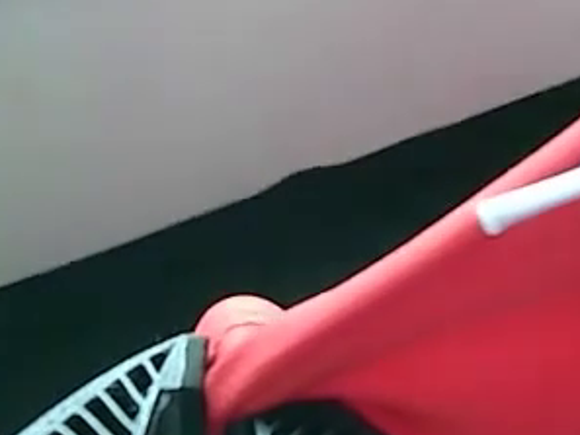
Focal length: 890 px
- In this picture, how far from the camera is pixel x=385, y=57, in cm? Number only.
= 57.1
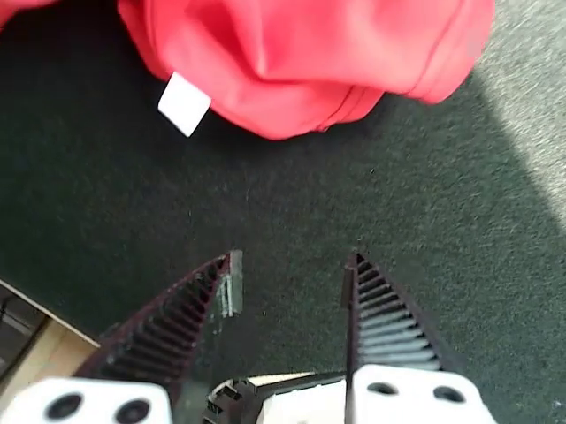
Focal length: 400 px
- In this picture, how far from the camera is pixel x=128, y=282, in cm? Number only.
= 22.3
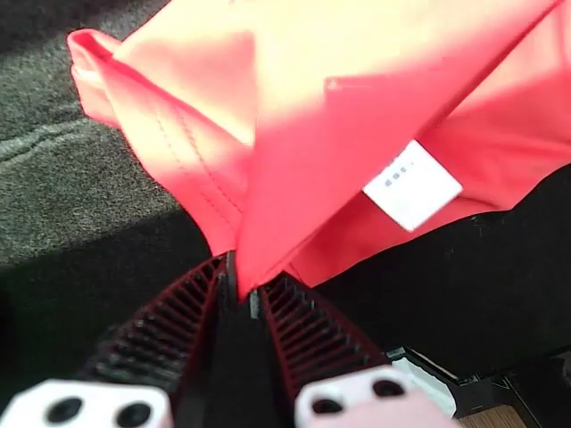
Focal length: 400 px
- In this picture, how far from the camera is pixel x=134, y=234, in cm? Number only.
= 21.2
